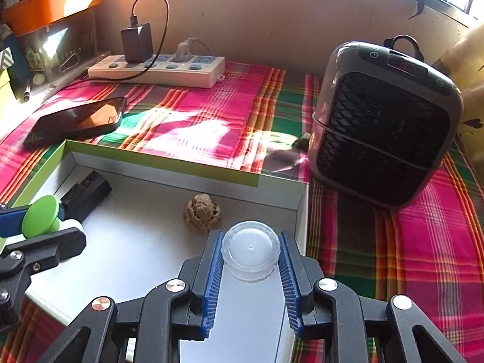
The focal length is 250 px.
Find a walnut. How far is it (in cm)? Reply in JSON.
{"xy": [201, 215], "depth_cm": 17.0}
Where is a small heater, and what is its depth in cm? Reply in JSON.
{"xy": [385, 118], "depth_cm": 15.7}
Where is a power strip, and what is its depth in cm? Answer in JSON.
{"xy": [201, 72], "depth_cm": 33.7}
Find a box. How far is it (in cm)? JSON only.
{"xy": [138, 240], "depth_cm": 17.8}
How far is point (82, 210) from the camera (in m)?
0.179
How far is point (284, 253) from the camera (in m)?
0.101
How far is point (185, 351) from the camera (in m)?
0.125
